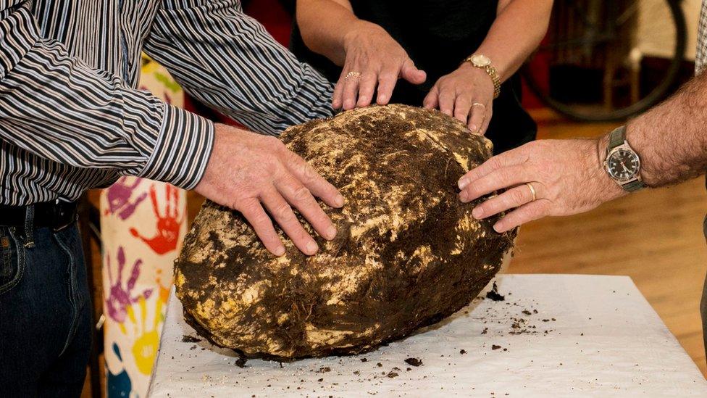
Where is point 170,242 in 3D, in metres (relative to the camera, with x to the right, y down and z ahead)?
(-0.54, 0.13, 2.29)

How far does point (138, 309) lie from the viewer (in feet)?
7.40

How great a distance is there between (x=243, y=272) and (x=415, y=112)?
51 centimetres

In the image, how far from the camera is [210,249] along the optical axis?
1.38 meters

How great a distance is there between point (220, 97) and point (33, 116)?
25.0 inches

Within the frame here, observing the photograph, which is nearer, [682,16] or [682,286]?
[682,286]

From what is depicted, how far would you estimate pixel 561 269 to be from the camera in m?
3.53

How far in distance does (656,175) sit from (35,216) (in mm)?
1150

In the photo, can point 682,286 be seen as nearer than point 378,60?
No

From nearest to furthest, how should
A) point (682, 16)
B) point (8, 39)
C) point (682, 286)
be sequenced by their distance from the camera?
point (8, 39) < point (682, 286) < point (682, 16)

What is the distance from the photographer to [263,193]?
4.25ft

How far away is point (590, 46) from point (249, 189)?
506 centimetres

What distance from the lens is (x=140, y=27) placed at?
1551mm

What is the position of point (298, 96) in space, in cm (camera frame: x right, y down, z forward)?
(-12, -23, 176)

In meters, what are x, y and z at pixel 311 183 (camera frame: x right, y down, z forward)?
(-0.07, -0.03, 1.34)

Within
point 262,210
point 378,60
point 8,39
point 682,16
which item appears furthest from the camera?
point 682,16

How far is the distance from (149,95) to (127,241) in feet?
3.53

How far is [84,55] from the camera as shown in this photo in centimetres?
138

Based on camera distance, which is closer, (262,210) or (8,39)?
(8,39)

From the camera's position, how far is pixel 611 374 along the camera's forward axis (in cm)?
140

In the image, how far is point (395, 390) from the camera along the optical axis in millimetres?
1352

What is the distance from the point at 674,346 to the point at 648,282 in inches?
77.6

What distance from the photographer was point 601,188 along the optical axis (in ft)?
4.94
